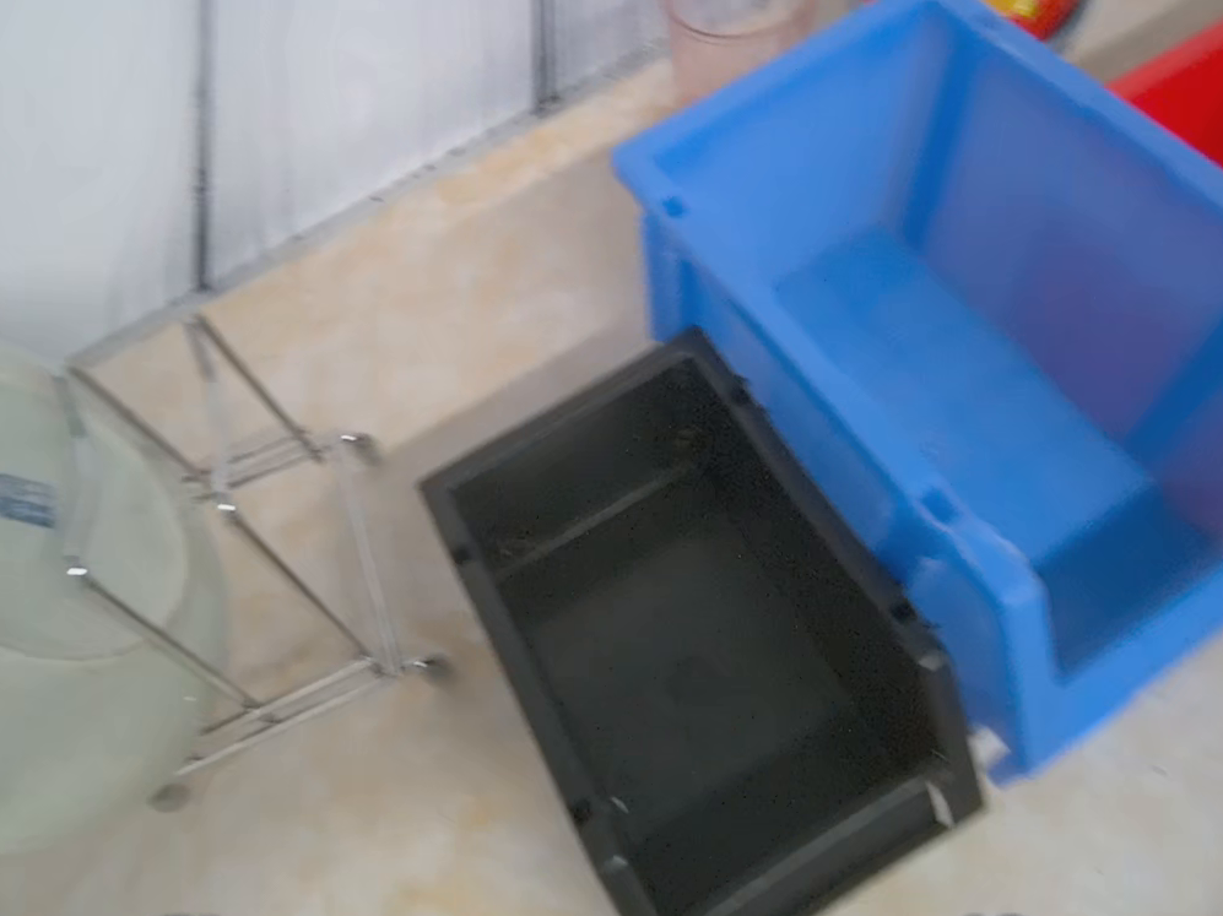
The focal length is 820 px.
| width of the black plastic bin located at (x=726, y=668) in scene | 11 centimeters. |
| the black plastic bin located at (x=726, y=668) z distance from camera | 32 centimeters. |
